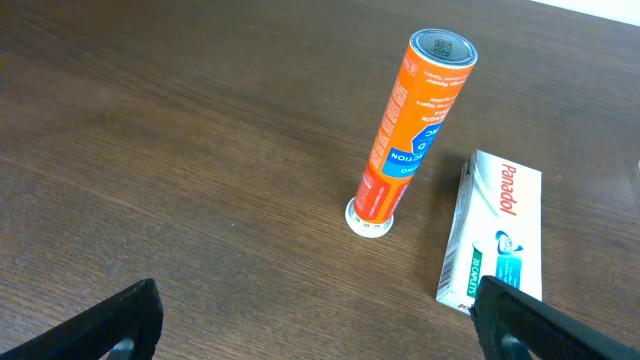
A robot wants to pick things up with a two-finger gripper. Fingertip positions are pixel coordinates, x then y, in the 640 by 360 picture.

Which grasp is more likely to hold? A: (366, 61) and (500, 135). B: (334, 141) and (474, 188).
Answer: A

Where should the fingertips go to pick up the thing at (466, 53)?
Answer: [[369, 87], [470, 126]]

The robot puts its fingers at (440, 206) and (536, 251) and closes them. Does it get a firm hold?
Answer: Yes

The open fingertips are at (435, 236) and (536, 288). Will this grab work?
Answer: Yes

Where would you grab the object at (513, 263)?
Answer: [[436, 183], [544, 212]]

